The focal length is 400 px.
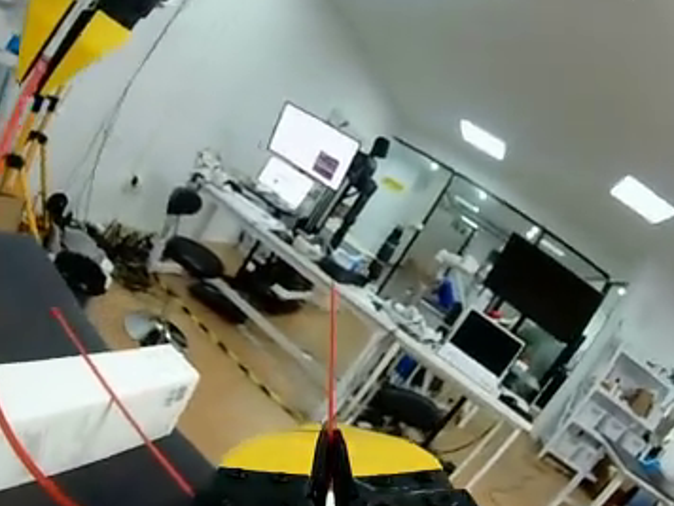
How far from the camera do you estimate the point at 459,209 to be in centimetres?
530.5

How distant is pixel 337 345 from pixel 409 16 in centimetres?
284.7

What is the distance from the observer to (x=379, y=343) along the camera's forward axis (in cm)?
185.3

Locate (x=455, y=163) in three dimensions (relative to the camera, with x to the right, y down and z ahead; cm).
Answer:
(163.7, -123.0, 527.3)

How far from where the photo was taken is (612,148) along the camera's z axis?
253.8 centimetres

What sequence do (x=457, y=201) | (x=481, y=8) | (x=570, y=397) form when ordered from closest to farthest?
(x=481, y=8) < (x=570, y=397) < (x=457, y=201)

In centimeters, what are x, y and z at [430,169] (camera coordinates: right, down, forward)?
(131.4, -116.8, 542.4)

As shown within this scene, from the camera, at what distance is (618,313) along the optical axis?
12.468 ft

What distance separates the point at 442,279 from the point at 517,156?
1906mm

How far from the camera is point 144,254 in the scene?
2.605 meters

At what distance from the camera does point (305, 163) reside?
8.329ft

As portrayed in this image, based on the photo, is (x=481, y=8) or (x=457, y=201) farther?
(x=457, y=201)

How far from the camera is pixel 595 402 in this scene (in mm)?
3465

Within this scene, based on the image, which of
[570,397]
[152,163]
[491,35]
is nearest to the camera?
[491,35]

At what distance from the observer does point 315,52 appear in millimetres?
3533

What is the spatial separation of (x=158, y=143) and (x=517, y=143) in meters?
3.483

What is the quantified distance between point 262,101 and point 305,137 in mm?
1163

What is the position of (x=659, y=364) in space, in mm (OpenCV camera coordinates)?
(3680, 1262, 3313)

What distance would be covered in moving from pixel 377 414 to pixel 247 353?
2.987 ft

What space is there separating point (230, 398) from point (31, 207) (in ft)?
4.438

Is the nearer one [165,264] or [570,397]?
[165,264]

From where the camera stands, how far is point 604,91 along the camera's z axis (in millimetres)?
2004

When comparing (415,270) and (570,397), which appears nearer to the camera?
(570,397)
